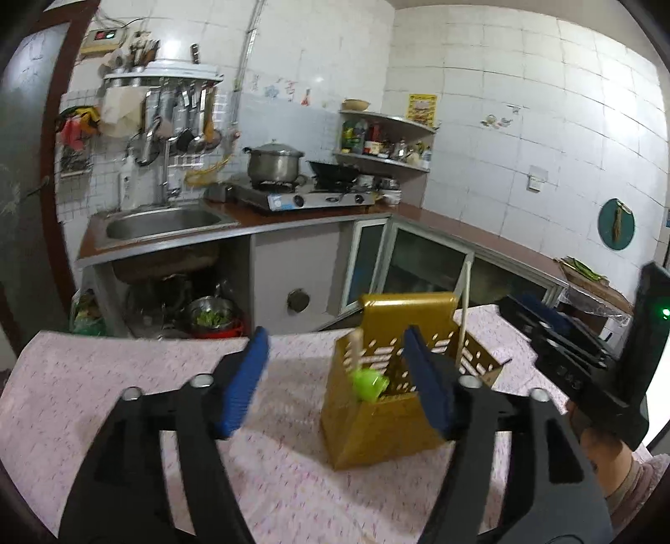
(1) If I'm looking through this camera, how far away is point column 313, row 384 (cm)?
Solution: 30.8 cm
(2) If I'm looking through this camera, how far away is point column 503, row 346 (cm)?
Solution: 41.4 cm
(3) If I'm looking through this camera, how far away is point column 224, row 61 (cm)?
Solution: 92.1 cm
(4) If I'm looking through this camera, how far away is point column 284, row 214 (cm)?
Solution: 102.5 cm
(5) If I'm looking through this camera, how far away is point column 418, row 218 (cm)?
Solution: 149.9 cm
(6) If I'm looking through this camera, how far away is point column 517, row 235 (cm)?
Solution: 145.4 cm
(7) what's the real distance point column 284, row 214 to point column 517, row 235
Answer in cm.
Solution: 152.1 cm
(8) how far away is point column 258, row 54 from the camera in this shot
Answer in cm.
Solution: 102.1 cm
